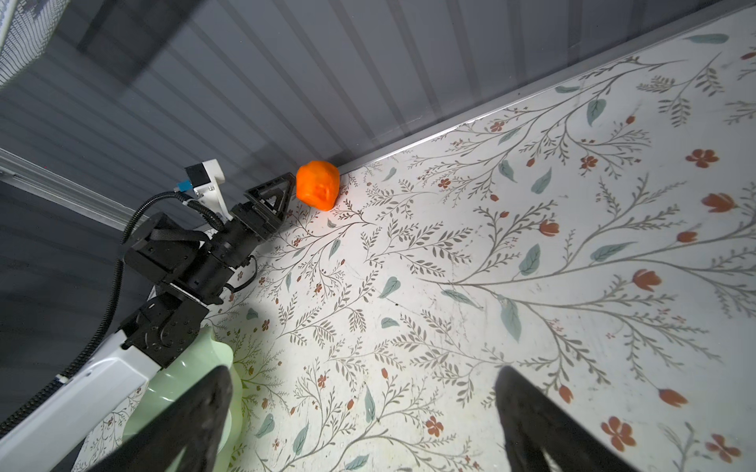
Query: Tell me: right or left, which way does the mint fruit bowl located at (x=213, y=348) have to move to be centred across the width of the photo?
A: right B: left
Result: A
Query: Relative to the photo, should the round orange located at (x=317, y=184) be pushed down or up so it arrives at the mint fruit bowl located at (x=213, y=348)?
A: down B: up
Result: A
Query: Is the round orange located at (x=317, y=184) less than 10 centimeters in width?
A: Yes B: No
Result: A
